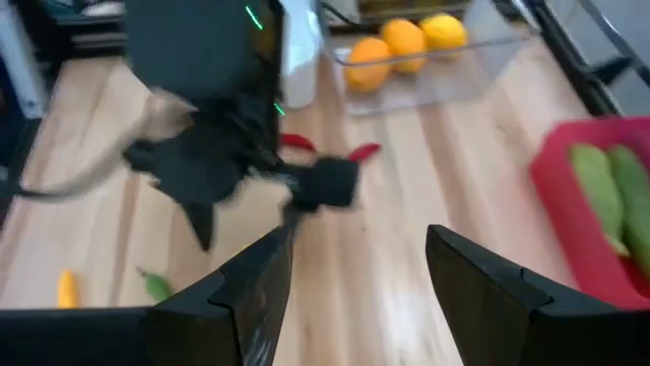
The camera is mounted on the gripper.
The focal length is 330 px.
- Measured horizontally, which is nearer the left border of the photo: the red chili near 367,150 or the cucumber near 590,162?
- The red chili
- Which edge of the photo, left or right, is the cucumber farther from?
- Left
